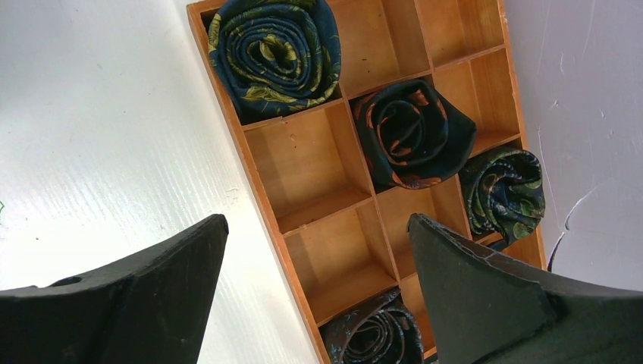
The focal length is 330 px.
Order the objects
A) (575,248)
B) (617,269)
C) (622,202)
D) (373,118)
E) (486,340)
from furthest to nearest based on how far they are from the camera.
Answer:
(575,248), (617,269), (622,202), (373,118), (486,340)

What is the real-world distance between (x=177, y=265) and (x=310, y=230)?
8.34 inches

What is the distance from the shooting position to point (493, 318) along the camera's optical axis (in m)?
0.078

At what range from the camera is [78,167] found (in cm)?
24.4

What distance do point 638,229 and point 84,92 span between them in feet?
1.555

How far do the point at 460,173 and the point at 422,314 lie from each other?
156 millimetres

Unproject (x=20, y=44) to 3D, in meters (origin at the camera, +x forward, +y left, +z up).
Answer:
(0.224, 0.206, 0.095)

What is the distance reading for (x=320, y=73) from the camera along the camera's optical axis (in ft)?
0.792

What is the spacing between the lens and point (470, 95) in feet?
1.124

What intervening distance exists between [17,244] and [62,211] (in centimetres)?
3.7

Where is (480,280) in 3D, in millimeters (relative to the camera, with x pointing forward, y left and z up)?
(84, -41, -25)

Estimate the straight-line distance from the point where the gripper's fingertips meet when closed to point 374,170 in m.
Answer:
0.119

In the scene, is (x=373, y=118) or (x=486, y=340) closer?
(x=486, y=340)

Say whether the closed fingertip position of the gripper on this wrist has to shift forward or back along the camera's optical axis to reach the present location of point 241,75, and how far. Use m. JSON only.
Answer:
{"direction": "forward", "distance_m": 0.078}

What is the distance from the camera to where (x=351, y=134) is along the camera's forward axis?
10.32 inches

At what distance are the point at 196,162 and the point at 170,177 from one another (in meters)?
0.023

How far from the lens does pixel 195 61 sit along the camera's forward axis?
0.260 metres

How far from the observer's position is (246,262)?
0.295m

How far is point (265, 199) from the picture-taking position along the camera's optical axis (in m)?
0.242

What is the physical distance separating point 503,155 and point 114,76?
0.320m

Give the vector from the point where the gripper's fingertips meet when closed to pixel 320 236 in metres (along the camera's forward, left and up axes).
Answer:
(0.161, -0.002, -0.034)

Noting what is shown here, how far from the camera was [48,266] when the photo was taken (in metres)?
0.246

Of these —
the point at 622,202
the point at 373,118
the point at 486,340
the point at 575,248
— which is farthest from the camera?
the point at 575,248

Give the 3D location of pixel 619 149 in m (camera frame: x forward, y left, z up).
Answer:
(0.279, -0.257, 0.029)

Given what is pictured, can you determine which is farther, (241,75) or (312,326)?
(312,326)

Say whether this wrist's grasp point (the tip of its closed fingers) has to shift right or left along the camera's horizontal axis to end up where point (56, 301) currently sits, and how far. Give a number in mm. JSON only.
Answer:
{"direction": "left", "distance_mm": 42}
